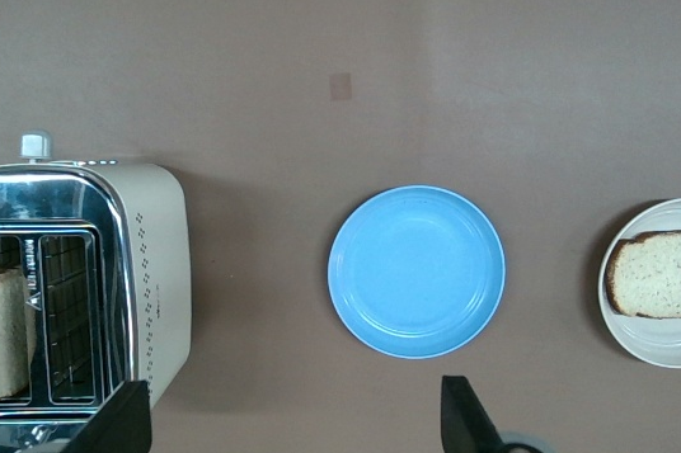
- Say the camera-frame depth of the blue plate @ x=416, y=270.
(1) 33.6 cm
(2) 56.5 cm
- 2
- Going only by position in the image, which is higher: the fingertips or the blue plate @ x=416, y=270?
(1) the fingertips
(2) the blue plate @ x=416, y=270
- 2
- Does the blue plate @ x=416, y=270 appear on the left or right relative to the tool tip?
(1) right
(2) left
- 1
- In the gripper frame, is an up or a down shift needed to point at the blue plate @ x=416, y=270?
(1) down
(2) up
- 1
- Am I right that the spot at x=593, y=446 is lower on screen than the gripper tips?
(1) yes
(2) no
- 1
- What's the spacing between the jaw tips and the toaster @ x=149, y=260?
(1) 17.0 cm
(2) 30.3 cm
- 2
